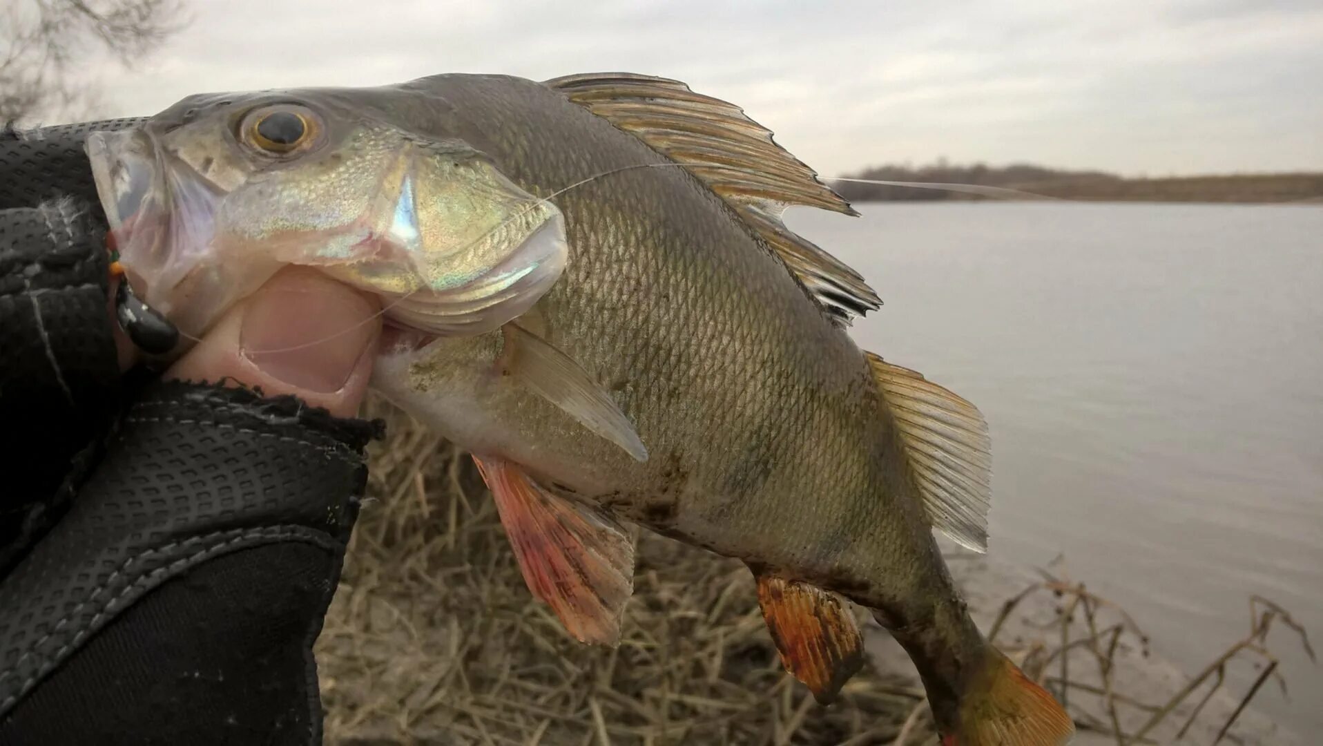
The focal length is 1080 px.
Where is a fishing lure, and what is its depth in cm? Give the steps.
Position in the image: (141, 316)
Edge pixels: (110, 253), (164, 354)
Size in the image = sqrt((164 - 110)^2 + (354 - 253)^2) = 115 px
Actual size ≈ 1.5 cm
Distance = focal length * actual size / size in the image = 1080 * 1.5 / 115 = 14.1 cm
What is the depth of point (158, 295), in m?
0.142
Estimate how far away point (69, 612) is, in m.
0.136
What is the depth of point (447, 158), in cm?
15.8
